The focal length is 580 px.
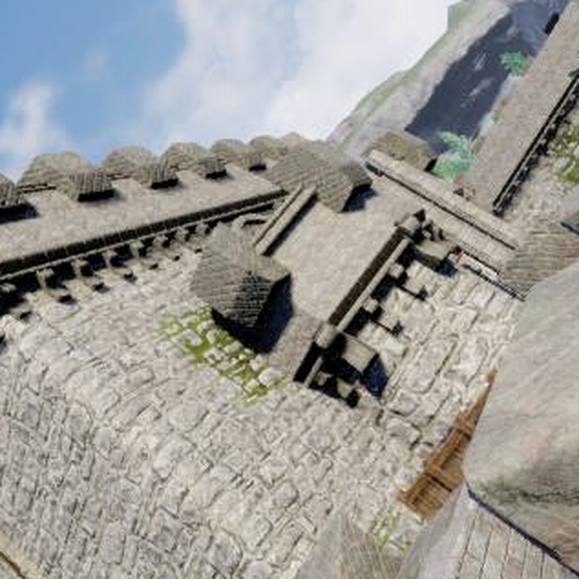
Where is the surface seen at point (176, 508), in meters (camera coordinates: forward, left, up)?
(10.41, 2.03, -3.86)

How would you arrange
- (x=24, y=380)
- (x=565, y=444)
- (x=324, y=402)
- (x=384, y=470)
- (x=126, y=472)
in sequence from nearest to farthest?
(x=565, y=444) < (x=126, y=472) < (x=24, y=380) < (x=384, y=470) < (x=324, y=402)

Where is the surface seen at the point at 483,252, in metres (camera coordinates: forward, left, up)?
(15.07, -4.90, 0.95)

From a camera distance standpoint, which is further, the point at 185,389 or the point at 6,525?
the point at 6,525

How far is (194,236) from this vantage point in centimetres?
1757

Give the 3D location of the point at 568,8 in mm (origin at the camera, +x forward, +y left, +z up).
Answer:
(34902, -16564, 16812)

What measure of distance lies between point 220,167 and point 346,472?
13.0m

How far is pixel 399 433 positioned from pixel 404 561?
5845 millimetres

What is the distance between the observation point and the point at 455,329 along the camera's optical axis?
13405 mm

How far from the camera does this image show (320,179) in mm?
14022

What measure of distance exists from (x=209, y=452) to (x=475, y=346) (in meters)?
6.37

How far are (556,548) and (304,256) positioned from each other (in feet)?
41.6

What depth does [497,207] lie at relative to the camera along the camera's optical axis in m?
39.8

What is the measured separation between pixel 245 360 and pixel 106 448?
12.6 ft

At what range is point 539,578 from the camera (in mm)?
5924

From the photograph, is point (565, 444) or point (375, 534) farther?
point (375, 534)

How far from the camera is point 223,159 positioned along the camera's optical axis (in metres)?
23.4

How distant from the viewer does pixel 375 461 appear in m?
12.6

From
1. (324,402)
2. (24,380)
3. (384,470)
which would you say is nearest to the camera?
(24,380)

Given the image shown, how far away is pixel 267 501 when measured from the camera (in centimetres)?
1046

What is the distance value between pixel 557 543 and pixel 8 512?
1444cm

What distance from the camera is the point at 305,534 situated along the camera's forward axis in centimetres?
1023
